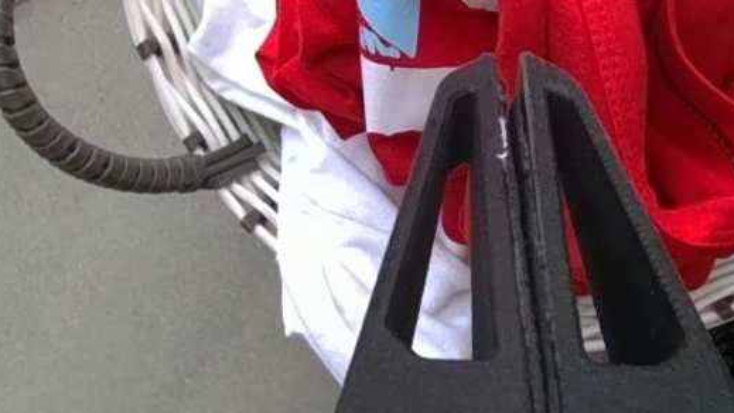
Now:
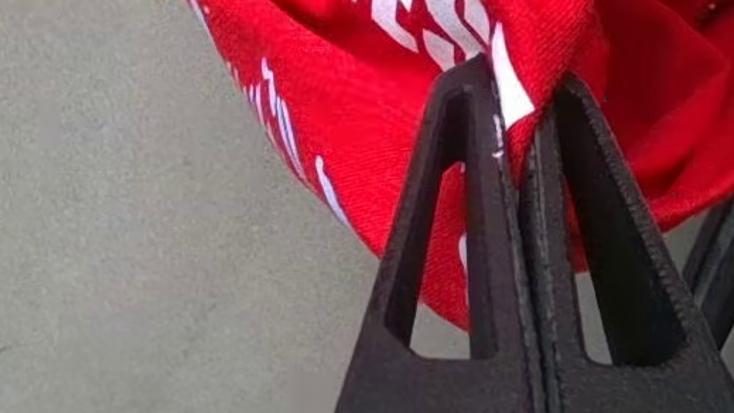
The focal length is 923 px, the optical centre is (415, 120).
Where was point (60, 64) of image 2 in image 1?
[39, 211]
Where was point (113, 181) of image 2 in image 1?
[66, 321]
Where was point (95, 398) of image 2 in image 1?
out of view
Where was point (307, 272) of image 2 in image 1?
out of view
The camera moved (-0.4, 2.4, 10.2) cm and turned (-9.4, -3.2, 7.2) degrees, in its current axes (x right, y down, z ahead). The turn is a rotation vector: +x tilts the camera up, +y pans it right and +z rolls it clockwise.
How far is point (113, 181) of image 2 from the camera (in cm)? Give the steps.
In image 1: (66, 321)
Lens distortion: small
Corrected for the turn = (66, 321) rotated by (9.4, 3.2, -7.2) degrees = (149, 202)
Parallax in x = 149 - 113 = 36 px
Pixels from centre = 149 - 415 = -266 px
Depth = (focal length * move right - pixels from centre * move ahead) / parallax = (923 * (-0.4) - (-266) * 10.2) / 36 = (-369.2 - (-2713.2)) / 36 = 2344 / 36 = 65.1 cm
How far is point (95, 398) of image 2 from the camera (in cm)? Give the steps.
In image 1: out of view, so can't triangulate
Estimated depth: about 72.1 cm
